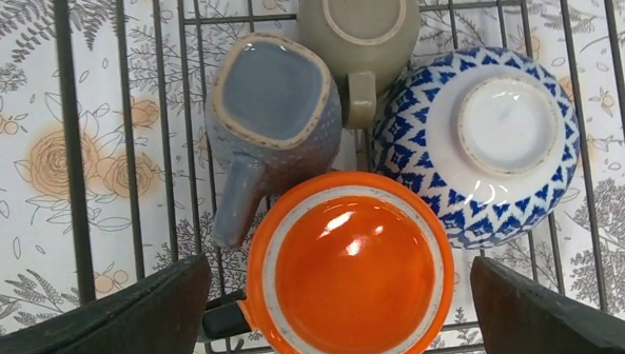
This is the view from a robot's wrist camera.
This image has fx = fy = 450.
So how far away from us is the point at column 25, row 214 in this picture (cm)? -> 28.3 centimeters
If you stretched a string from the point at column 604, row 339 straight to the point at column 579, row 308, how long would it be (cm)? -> 2.0 centimeters
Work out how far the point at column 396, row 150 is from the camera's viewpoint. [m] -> 0.231 meters
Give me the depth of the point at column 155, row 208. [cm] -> 28.3 centimeters
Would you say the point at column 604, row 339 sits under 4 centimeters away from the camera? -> nope
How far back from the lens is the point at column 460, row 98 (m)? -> 0.216 meters
